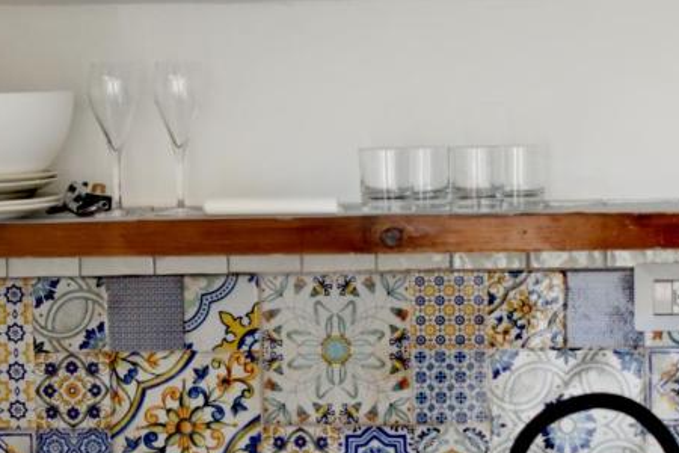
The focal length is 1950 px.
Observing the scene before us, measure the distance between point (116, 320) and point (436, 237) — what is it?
1.99ft

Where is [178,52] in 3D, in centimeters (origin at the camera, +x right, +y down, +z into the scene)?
(-25, -27, 306)

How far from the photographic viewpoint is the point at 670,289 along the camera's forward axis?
2.95 meters

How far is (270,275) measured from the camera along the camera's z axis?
306 cm

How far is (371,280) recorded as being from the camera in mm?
3031

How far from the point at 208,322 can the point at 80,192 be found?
0.98ft

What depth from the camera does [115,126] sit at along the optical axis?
292cm

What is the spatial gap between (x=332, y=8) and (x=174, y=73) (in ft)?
0.94

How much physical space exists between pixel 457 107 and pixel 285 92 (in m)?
0.27

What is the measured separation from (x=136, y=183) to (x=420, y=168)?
50cm

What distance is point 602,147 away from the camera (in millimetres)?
2973

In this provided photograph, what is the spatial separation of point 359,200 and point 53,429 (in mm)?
617

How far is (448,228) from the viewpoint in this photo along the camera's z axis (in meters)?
2.76

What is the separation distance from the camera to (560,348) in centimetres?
300

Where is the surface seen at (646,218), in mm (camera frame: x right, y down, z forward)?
(433, -12, 2743)

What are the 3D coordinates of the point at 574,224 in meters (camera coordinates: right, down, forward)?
(0.33, 0.00, 2.75)

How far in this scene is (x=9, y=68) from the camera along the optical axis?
3.10m

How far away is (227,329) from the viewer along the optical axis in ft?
10.1
